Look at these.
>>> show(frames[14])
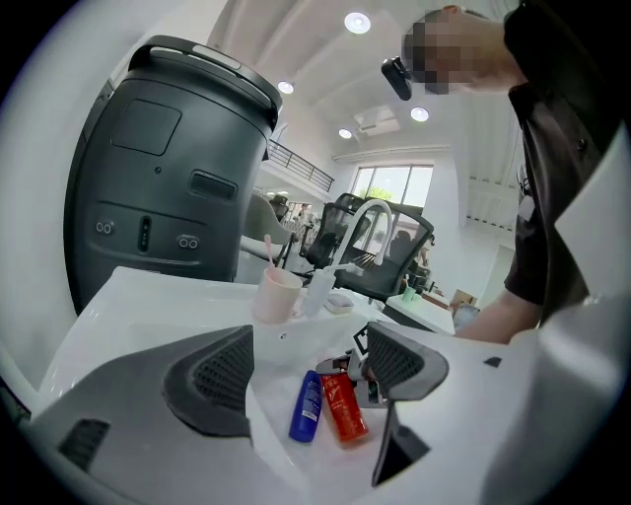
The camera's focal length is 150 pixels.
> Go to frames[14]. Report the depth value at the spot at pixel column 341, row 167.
~6.42m
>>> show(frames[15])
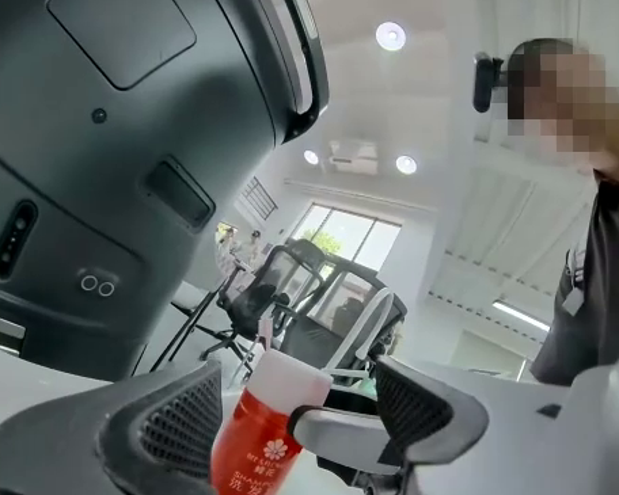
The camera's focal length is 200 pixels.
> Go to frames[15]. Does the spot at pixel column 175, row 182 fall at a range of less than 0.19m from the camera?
no
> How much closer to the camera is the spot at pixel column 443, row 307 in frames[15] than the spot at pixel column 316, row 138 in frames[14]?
1.30m
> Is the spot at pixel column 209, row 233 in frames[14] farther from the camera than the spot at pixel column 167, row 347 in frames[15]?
no
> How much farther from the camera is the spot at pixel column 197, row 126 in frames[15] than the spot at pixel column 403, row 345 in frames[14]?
0.16m
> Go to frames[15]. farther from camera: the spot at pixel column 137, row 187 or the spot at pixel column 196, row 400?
the spot at pixel column 137, row 187
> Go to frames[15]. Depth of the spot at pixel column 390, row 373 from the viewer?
~0.09m
